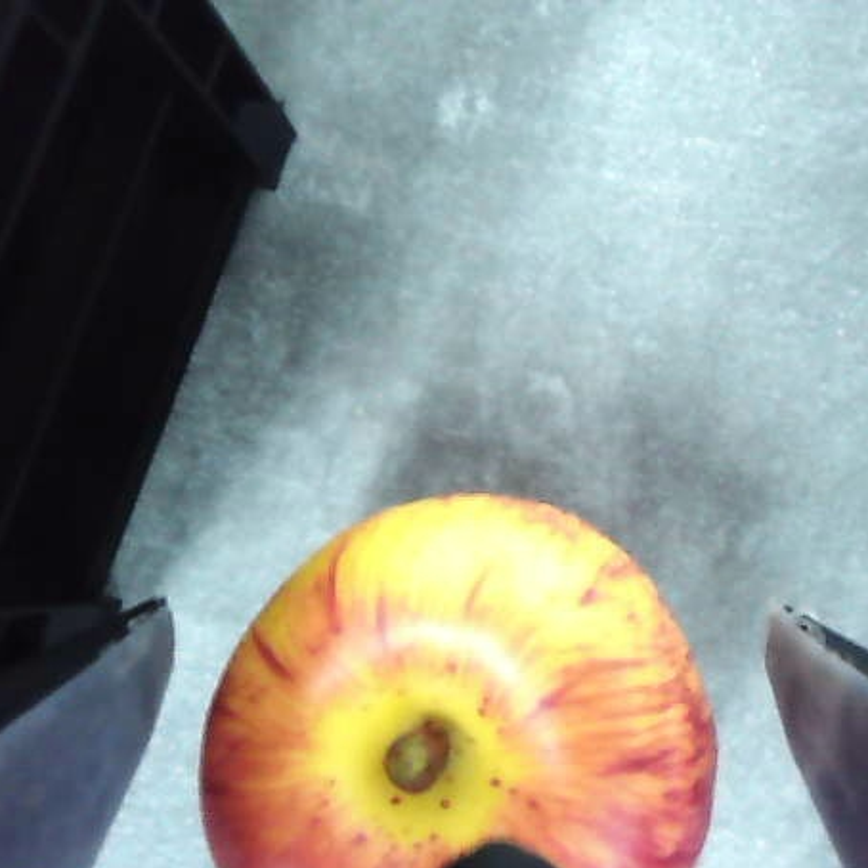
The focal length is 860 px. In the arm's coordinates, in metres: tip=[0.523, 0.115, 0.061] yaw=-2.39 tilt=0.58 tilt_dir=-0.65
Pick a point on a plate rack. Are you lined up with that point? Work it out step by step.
Plate rack: pixel (25, 325)
Spot straight below the gripper: (488, 622)
Error right in the picture: about -0.070 m
Error up in the picture: about 0.044 m
Picture right, in the arm's axes = (cos(yaw), sin(yaw)) = (cos(-2.39), sin(-2.39)) = (-0.731, -0.683)
Picture up, in the arm's axes = (-sin(yaw), cos(yaw)) = (0.683, -0.731)
Move = error right * picture right + error up * picture up = -0.070 * (-0.731, -0.683) + 0.044 * (0.683, -0.731) = (0.081, 0.016) m
New position = tip + move = (0.523, 0.115) + (0.081, 0.016) = (0.604, 0.131) m
Length of the move = sqrt(0.081^2 + 0.016^2) = 0.083 m
Lined up (within 0.02 m)? 0.083 >= 0.02, so no
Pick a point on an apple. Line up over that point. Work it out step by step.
Apple: pixel (459, 714)
Spot straight below the gripper: (488, 622)
Error right in the picture: about 0.000 m
Error up in the picture: about -0.011 m
Picture right, in the arm's axes = (cos(yaw), sin(yaw)) = (cos(-2.39), sin(-2.39)) = (-0.731, -0.683)
Picture up, in the arm's axes = (-sin(yaw), cos(yaw)) = (0.683, -0.731)
Move = error right * picture right + error up * picture up = 0.000 * (-0.731, -0.683) + (-0.011) * (0.683, -0.731) = (-0.008, 0.008) m
New position = tip + move = (0.523, 0.115) + (-0.008, 0.008) = (0.515, 0.123) m
Length of the move = sqrt((-0.008)^2 + 0.008^2) = 0.011 m
Lined up before the move (within 0.02 m)? 0.011 < 0.02, so yes
